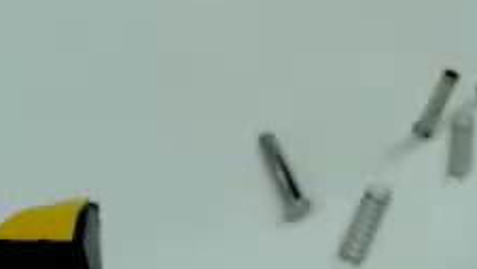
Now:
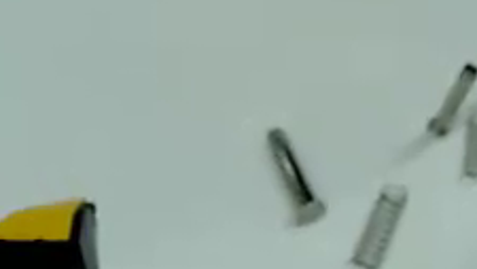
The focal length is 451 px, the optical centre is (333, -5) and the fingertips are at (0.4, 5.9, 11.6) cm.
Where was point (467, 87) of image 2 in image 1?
[449, 92]
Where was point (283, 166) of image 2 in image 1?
[272, 167]
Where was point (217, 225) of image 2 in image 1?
[211, 223]
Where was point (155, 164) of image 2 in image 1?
[153, 167]
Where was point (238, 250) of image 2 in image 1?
[231, 247]
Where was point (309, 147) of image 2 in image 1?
[297, 149]
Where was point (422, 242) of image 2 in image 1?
[409, 238]
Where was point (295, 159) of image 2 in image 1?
[284, 161]
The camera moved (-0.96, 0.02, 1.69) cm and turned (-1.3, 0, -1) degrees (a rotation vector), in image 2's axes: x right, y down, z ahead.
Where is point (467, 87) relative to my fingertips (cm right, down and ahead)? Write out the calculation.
Same point in image 1: (449, 92)
Lens distortion: too large to triangulate
Depth by eye ≈ 27.0 cm
Right of the camera ≈ 8.4 cm
Down from the camera ≈ 5.8 cm
Offset = (right, down, depth) − fingertips = (8.4, 5.8, 27.0) − (0.4, 5.9, 11.6) = (8.0, -0.1, 15.4) cm
Between the fingers? no
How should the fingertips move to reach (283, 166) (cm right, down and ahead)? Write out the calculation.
Same point in image 1: (272, 167)
Lens distortion: too large to triangulate
Depth by eye ≈ 23.8 cm
Right of the camera ≈ -2.8 cm
Down from the camera ≈ 9.5 cm
Offset = (right, down, depth) − fingertips = (-2.8, 9.5, 23.8) − (0.4, 5.9, 11.6) = (-3.2, 3.6, 12.2) cm
Between the fingers? no
